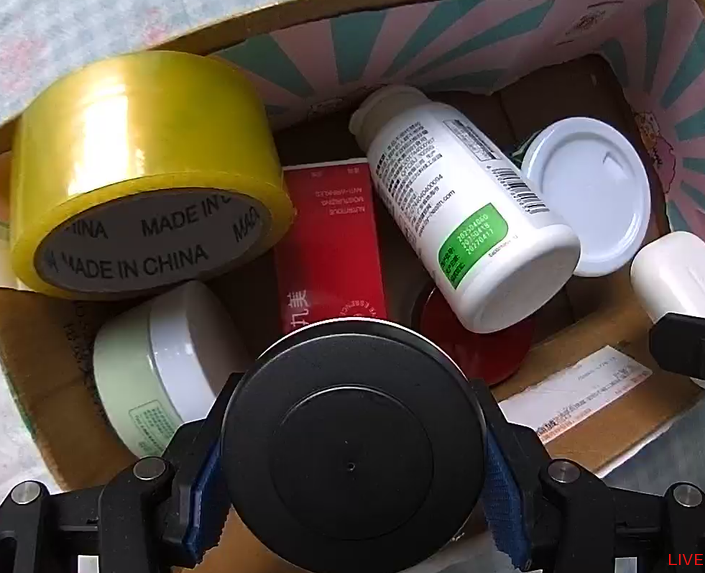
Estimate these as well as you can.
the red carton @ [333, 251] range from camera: 17 cm
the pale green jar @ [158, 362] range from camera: 14 cm
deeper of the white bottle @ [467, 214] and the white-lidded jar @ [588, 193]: the white-lidded jar
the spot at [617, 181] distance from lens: 17 cm
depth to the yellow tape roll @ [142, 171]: 10 cm
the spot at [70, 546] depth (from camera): 6 cm
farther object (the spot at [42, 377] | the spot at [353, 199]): the spot at [353, 199]
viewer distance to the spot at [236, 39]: 11 cm
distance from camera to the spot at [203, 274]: 17 cm
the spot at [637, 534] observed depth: 6 cm
